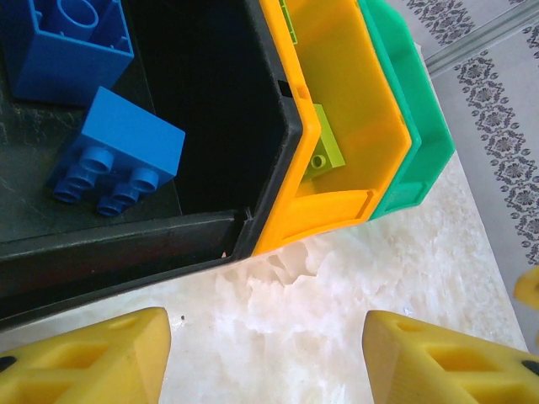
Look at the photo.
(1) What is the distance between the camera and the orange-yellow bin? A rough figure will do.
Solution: About 0.23 metres
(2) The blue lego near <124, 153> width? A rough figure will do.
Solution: About 0.03 metres
